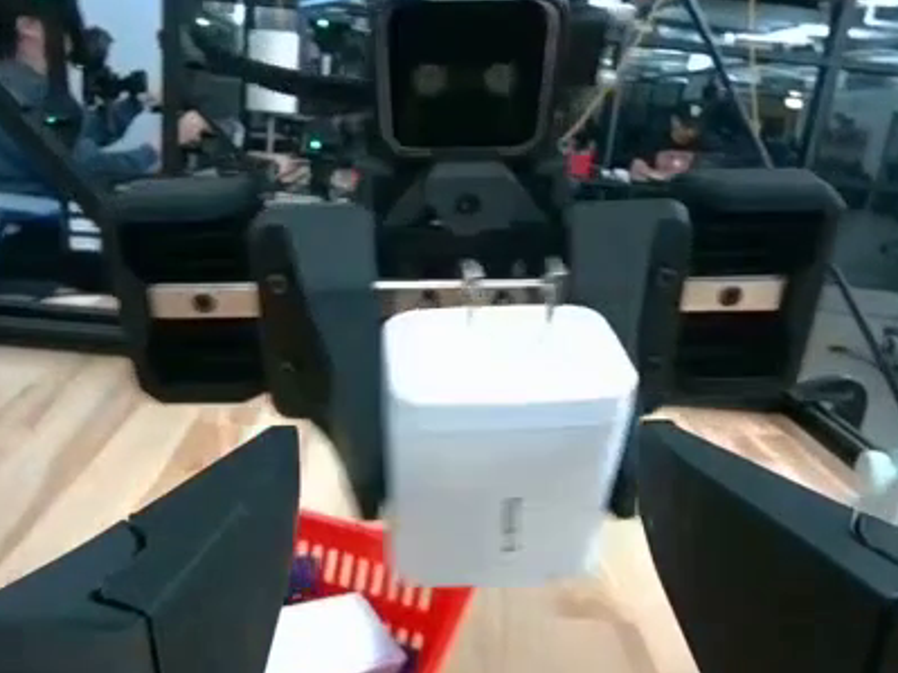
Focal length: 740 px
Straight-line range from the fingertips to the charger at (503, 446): 0.6 centimeters.
